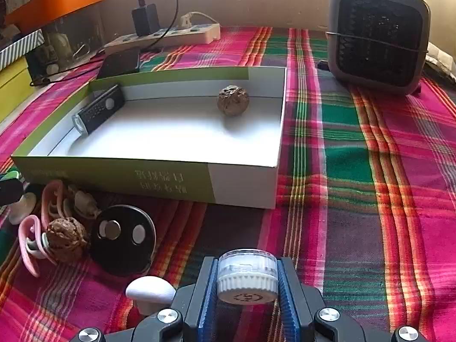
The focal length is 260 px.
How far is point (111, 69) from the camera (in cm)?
35.8
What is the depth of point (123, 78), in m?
0.259
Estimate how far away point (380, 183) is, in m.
0.174
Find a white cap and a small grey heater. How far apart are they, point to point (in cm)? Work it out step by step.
White cap: at (247, 273), depth ≈ 10.5 cm
Small grey heater: at (378, 24), depth ≈ 20.9 cm
Offset in the image plane ≈ 25.9 cm
Depth offset = 20.9 - 10.5 = 10.4 cm
Distance = sqrt(offset in the image plane^2 + depth offset^2) = sqrt(25.9^2 + 10.4^2) = 27.9 cm
